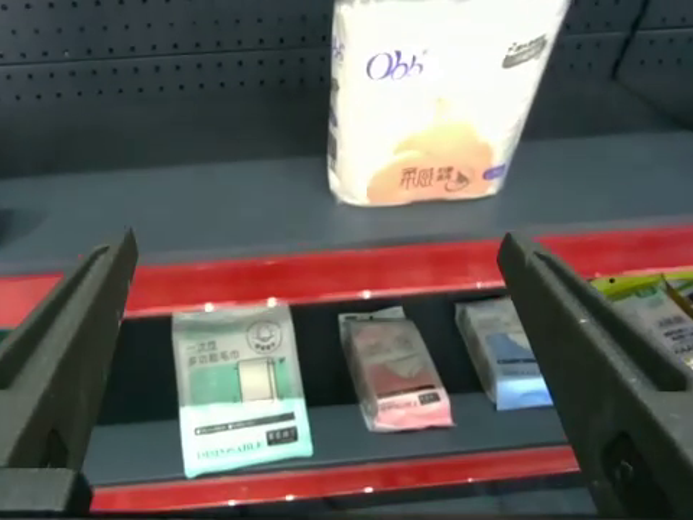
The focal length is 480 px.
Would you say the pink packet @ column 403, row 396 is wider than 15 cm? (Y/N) N
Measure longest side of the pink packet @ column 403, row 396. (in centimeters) I'd put the pink packet @ column 403, row 396 at 17.7 cm.
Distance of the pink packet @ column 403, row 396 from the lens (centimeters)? About 68.8 cm.
